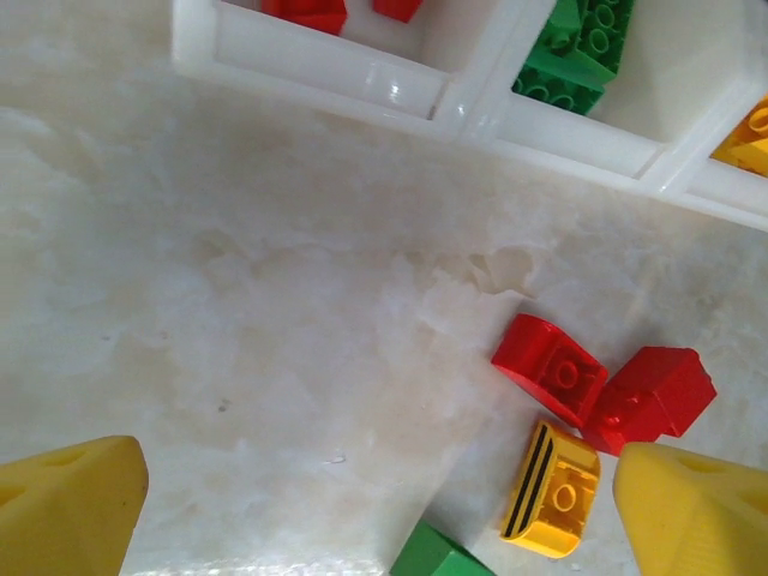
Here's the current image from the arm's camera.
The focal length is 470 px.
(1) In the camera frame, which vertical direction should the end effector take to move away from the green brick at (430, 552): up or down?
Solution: up
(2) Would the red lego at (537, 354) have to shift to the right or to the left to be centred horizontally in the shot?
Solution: left
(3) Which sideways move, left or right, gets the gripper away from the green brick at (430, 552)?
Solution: left
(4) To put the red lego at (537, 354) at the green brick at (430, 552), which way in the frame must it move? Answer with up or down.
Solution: down
